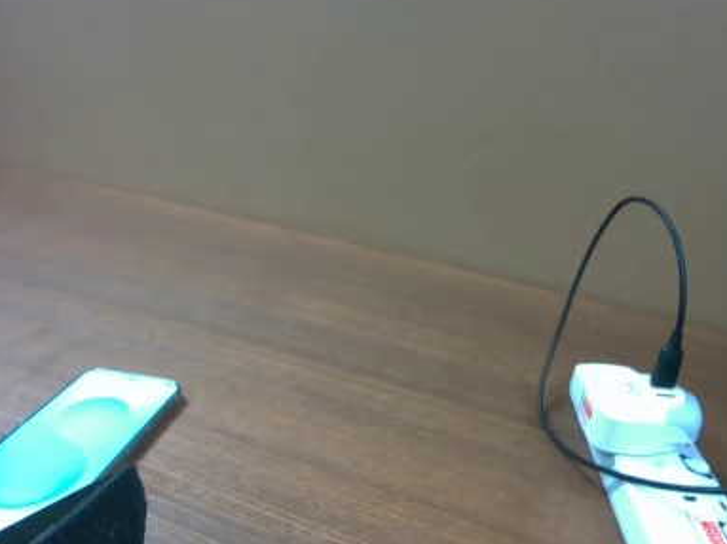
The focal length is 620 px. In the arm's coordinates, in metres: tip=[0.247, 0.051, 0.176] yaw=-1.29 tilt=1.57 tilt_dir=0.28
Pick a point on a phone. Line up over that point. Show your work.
Phone: at (78, 435)
Where the gripper would land: below the picture
Gap right in the picture ≈ -0.189 m
Gap up in the picture ≈ 0.208 m
Picture right, in the arm's axes = (cos(yaw), sin(yaw)) = (cos(-1.29), sin(-1.29)) = (0.277, -0.961)
Picture up, in the arm's axes = (-sin(yaw), cos(yaw)) = (0.961, 0.277)
Move = gap right × picture right + gap up × picture up = -0.189 × (0.277, -0.961) + 0.208 × (0.961, 0.277) = (0.148, 0.239) m
New position = tip + move = (0.247, 0.051) + (0.148, 0.239) = (0.395, 0.290) m
Length of the move = √(0.148² + 0.239²) = 0.281 m
Lined up before moving (within 0.02 m)? 0.281 ≥ 0.02, so no
